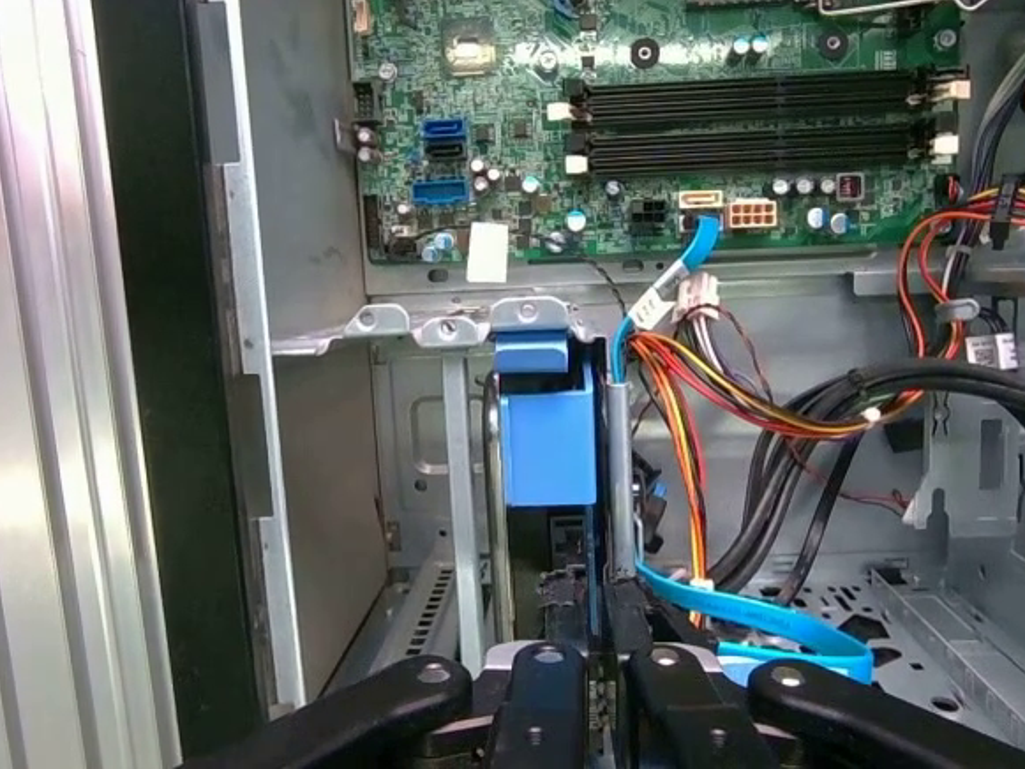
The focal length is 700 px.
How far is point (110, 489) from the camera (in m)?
0.334
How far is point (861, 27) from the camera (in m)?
0.279
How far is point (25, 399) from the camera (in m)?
0.329
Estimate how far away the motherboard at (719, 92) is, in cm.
27.4
